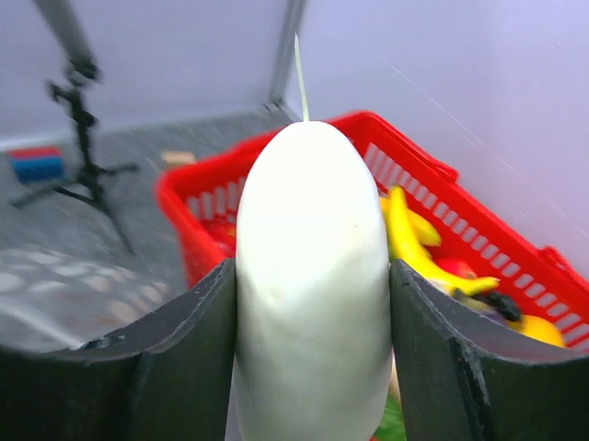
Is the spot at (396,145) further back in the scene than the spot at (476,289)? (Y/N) Y.
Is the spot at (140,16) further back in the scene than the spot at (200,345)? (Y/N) Y.
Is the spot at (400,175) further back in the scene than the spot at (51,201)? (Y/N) N.
